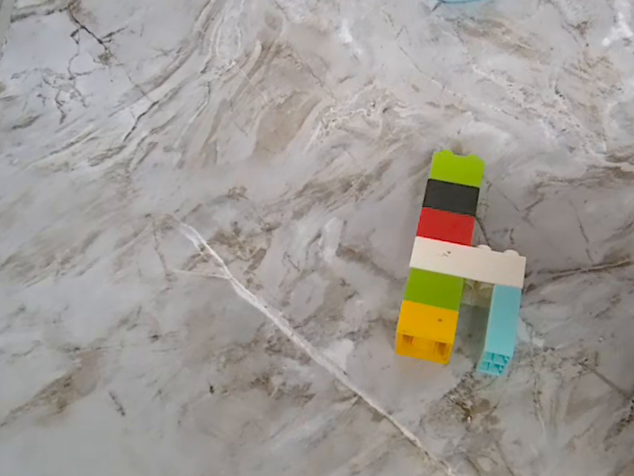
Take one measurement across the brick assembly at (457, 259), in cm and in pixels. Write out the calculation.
Physical size ~ 6.4 cm
Edges: (412, 251), (524, 273)
Size in the image = sqrt((524 - 412)**2 + (273 - 251)**2) = 114 px
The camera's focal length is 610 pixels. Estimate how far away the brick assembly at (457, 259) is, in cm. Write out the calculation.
Distance from the camera = focal length * physical size / size in the image = 610 * 6.4 / 114 = 34.2 cm
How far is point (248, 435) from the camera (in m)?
0.346
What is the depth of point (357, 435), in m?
0.344
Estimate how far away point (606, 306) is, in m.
0.368
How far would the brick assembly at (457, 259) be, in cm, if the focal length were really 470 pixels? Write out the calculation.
Distance from the camera = focal length * physical size / size in the image = 470 * 6.4 / 114 = 26.4 cm
